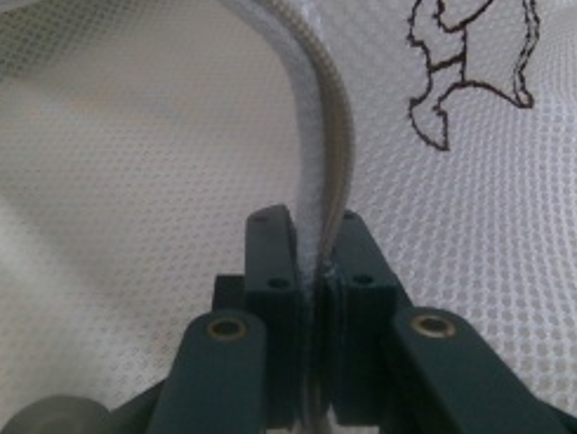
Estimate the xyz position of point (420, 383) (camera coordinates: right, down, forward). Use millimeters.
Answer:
(16, 21, 64)

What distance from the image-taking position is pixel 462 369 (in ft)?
0.21

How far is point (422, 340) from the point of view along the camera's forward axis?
70 millimetres

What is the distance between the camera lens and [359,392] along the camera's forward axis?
0.269ft

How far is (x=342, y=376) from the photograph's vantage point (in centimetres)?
8.2

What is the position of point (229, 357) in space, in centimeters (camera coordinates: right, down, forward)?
(-0.8, 1.8, 6.6)

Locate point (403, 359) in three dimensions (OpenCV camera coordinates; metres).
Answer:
(0.015, 0.019, 0.069)

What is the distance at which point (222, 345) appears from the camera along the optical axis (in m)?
0.07

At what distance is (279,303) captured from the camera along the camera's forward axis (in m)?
0.08

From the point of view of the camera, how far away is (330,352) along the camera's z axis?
8.5 centimetres

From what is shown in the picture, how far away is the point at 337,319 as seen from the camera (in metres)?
0.08

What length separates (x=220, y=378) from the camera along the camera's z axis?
0.06 m

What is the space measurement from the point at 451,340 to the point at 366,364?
16 millimetres
